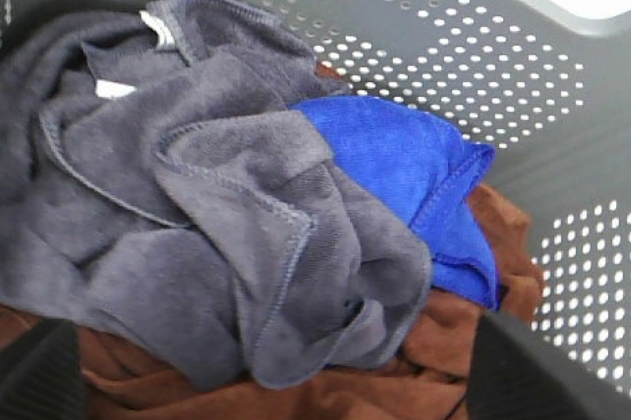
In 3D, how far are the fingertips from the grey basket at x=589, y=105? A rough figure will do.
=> 0.31m
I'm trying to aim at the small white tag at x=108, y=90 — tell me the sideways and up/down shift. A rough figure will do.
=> 0.08m left, 0.00m up
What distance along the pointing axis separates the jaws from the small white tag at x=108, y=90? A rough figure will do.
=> 0.21m
